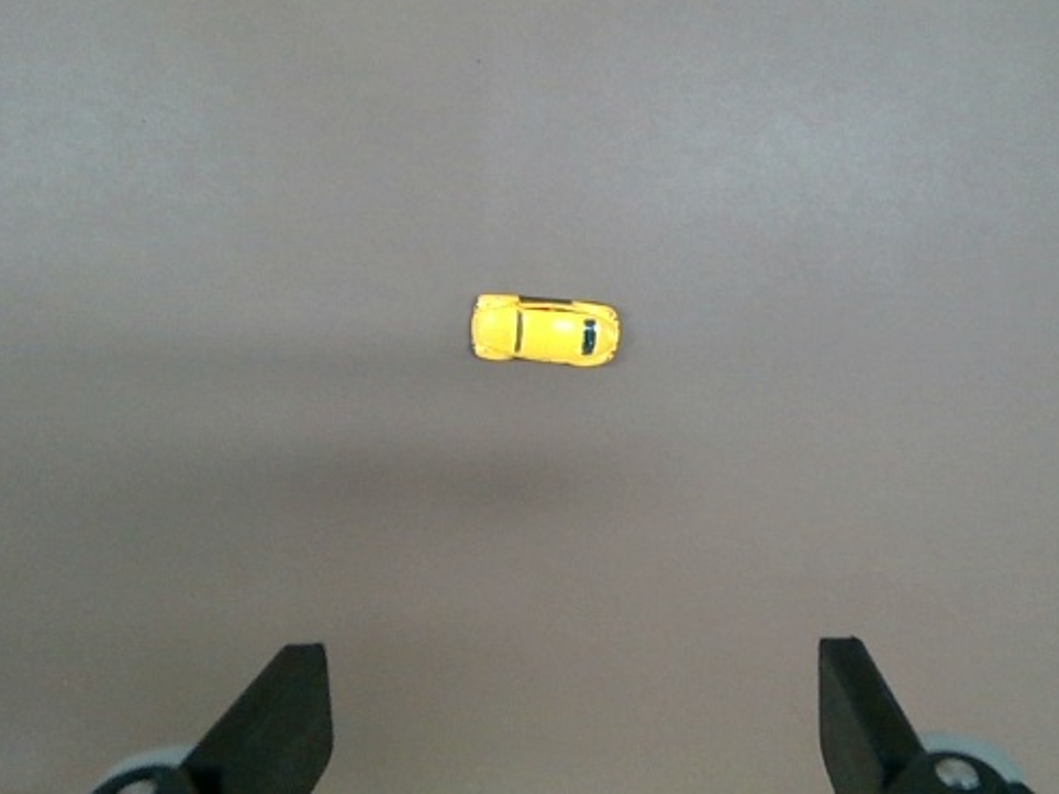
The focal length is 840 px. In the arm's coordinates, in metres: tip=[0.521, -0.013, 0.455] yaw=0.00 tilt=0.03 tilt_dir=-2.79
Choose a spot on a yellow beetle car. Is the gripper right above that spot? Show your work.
Yellow beetle car: pixel (575, 334)
Where the gripper would land: (629, 351)
Error right in the image: about -0.037 m
Error up in the image: about 0.017 m
Image right, in the arm's axes = (cos(yaw), sin(yaw)) = (cos(0.00), sin(0.00)) = (1.000, 0.000)
Image up, in the arm's axes = (-sin(yaw), cos(yaw)) = (0.000, 1.000)
Move = error right * image right + error up * image up = -0.037 * (1.000, 0.000) + 0.017 * (0.000, 1.000) = (-0.037, 0.017) m
New position = tip + move = (0.521, -0.013) + (-0.037, 0.017) = (0.484, 0.004) m
Length of the move = sqrt((-0.037)^2 + 0.017^2) = 0.041 m
Lined up (within 0.02 m)? 0.041 >= 0.02, so no
